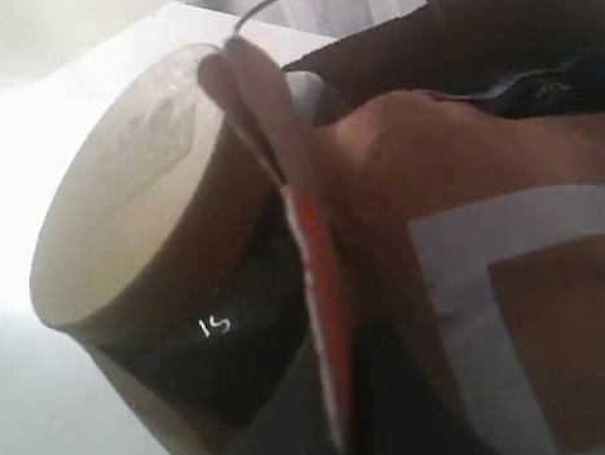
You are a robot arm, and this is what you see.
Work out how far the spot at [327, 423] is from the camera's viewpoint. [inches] 3.2 inches
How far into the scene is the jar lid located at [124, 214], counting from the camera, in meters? 0.181 meters
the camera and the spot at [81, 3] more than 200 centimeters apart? No
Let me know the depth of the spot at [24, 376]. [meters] 0.573 meters
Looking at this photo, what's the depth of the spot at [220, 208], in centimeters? 16.7 centimeters
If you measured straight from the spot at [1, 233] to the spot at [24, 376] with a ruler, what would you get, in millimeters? 249 millimeters
